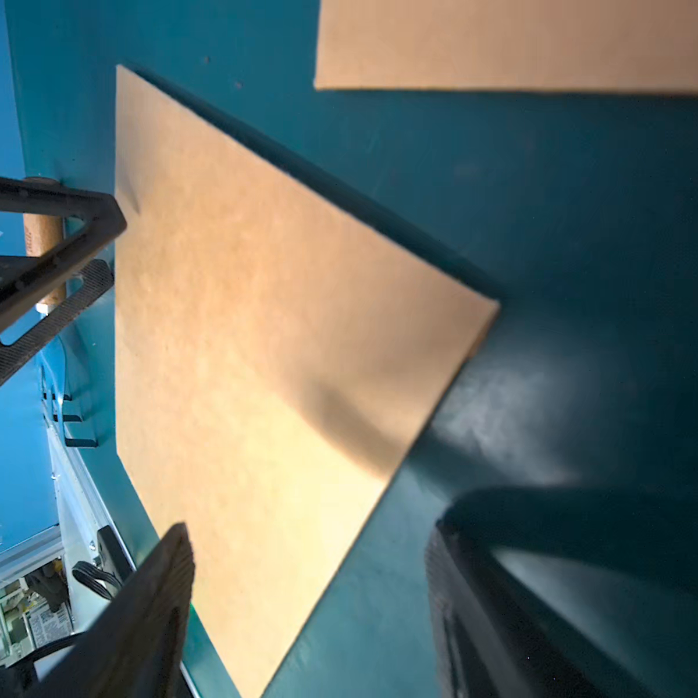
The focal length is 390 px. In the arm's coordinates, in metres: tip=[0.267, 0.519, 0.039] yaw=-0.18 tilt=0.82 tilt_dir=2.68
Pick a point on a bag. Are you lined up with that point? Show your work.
Bag: pixel (257, 363)
Where the gripper would land if lowered vertically: (363, 504)
Error right in the image ≈ -0.047 m
Error up in the image ≈ 0.027 m
Image right, in the arm's axes = (cos(yaw), sin(yaw)) = (cos(-0.18), sin(-0.18)) = (0.984, -0.179)
Image up, in the arm's axes = (-sin(yaw), cos(yaw)) = (0.179, 0.984)
Move = error right * image right + error up * image up = -0.047 * (0.984, -0.179) + 0.027 * (0.179, 0.984) = (-0.041, 0.035) m
Target = tip + move = (0.267, 0.519) + (-0.041, 0.035) = (0.226, 0.554) m
Length of the move = sqrt((-0.041)^2 + 0.035^2) = 0.054 m
Lined up (within 0.02 m)? 0.054 >= 0.02, so no
